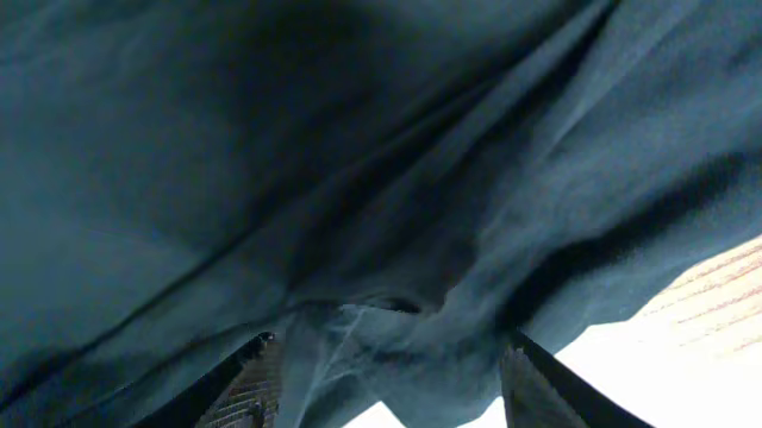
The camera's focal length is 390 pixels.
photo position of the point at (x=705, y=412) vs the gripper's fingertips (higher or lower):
lower
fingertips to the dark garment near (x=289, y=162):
78mm
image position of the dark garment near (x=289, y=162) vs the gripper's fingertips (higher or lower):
higher
